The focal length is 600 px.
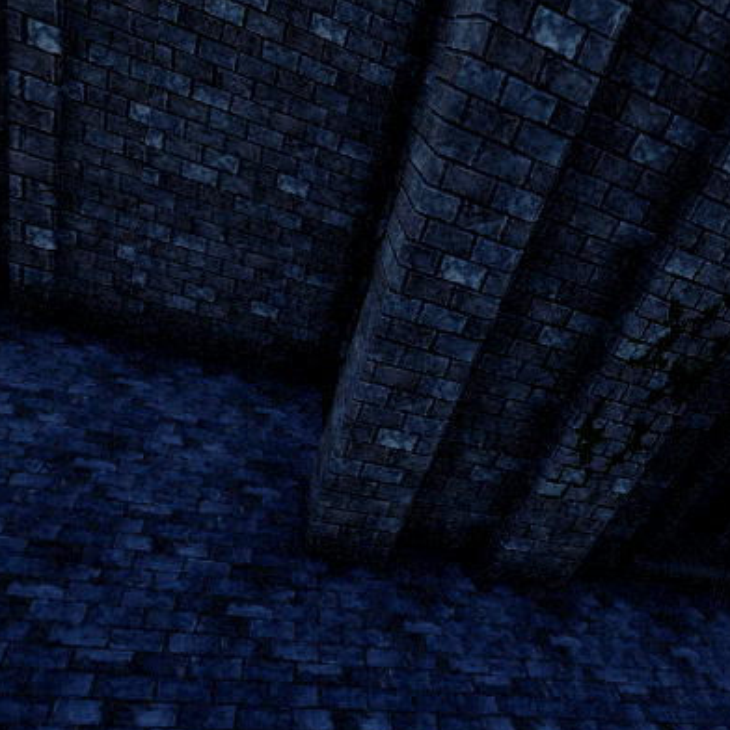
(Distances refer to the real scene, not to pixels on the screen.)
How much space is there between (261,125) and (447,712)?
6.06 meters

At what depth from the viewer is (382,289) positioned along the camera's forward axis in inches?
180

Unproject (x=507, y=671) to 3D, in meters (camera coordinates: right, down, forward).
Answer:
(1.26, 2.71, 4.83)

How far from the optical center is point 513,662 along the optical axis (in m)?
4.94

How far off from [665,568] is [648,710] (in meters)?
1.62

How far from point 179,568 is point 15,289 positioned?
4298mm

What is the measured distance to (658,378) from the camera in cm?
481

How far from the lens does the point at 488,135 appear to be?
153 inches

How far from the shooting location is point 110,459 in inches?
233

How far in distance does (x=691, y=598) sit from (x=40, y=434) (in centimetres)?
724

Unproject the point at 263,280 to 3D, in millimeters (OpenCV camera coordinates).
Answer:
(-1174, -972, 7697)

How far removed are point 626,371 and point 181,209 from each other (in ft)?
17.0

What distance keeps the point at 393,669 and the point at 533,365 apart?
9.14ft

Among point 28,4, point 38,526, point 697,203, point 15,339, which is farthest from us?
point 15,339

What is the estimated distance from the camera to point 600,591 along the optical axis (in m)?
6.12

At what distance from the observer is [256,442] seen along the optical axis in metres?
6.78

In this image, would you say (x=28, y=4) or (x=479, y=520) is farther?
(x=28, y=4)

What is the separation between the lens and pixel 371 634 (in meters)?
4.84

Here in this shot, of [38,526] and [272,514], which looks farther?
[272,514]

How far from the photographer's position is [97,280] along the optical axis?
299 inches

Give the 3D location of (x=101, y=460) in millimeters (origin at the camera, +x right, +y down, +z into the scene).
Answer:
(-2411, 940, 5855)

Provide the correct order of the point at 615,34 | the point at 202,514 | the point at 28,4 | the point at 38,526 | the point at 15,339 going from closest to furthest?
the point at 615,34 < the point at 38,526 < the point at 202,514 < the point at 28,4 < the point at 15,339
